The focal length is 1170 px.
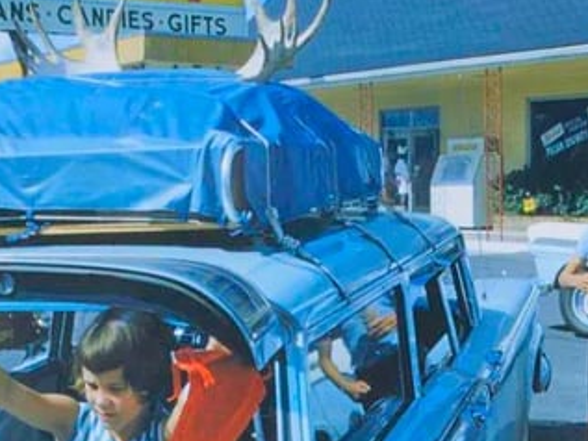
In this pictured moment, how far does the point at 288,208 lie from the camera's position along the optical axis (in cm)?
326

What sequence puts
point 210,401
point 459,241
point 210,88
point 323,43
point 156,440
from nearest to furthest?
point 210,401 < point 156,440 < point 210,88 < point 459,241 < point 323,43

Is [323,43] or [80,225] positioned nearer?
[80,225]

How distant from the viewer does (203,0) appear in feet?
64.3

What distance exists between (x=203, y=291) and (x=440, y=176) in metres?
20.2

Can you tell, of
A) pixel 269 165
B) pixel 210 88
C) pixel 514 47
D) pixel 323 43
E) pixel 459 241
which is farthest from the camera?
pixel 323 43

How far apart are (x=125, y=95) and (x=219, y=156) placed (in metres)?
0.65

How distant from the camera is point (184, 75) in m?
4.14

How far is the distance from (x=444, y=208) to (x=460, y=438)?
18787mm

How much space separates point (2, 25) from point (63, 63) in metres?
13.6

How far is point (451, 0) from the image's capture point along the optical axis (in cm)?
2561

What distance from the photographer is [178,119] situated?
3.32 meters

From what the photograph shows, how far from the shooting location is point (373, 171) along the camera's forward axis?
4542mm

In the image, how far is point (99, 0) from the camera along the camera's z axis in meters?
18.3

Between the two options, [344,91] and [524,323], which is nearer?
[524,323]

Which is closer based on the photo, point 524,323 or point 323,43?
point 524,323

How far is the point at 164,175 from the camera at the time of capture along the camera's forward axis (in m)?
3.06

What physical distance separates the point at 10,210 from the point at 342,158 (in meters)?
1.26

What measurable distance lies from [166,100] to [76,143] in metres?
0.30

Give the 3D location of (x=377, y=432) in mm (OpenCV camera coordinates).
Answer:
(229, 583, 3186)

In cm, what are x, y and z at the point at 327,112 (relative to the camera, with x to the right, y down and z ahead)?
(12, -39, 416)

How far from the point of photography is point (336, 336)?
9.74 feet

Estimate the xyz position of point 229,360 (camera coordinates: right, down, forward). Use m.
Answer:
(-0.12, 0.26, 2.19)
